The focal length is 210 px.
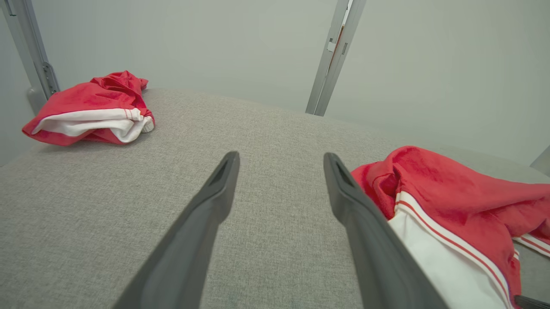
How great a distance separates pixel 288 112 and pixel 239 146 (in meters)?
0.184

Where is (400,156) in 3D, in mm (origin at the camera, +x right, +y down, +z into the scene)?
(152, 10, 252)

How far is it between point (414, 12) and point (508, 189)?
59.0 centimetres

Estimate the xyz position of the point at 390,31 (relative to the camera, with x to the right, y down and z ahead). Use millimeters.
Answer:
(350, -354, 624)

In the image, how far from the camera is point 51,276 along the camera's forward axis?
0.143 m

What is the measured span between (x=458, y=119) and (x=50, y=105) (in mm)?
1080

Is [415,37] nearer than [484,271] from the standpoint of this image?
No

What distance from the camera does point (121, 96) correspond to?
0.995ft

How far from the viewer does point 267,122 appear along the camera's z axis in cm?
38.3

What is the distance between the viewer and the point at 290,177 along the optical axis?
27.0 cm

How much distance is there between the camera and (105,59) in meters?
0.711

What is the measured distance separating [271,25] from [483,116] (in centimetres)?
82.6

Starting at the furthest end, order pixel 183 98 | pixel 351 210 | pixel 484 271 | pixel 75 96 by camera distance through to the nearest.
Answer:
pixel 183 98
pixel 75 96
pixel 484 271
pixel 351 210

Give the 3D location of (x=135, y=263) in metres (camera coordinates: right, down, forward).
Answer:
(-0.112, 0.093, 0.162)

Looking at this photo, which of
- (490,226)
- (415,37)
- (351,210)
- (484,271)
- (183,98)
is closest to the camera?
(351,210)

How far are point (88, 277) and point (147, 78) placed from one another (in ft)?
2.494

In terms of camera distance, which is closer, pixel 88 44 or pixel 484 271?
pixel 484 271

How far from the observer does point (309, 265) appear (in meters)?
0.187

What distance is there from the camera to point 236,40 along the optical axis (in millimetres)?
664

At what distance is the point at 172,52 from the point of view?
0.694 meters

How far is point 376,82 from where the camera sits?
2.322ft

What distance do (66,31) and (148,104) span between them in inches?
25.49

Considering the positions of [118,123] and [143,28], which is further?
[143,28]
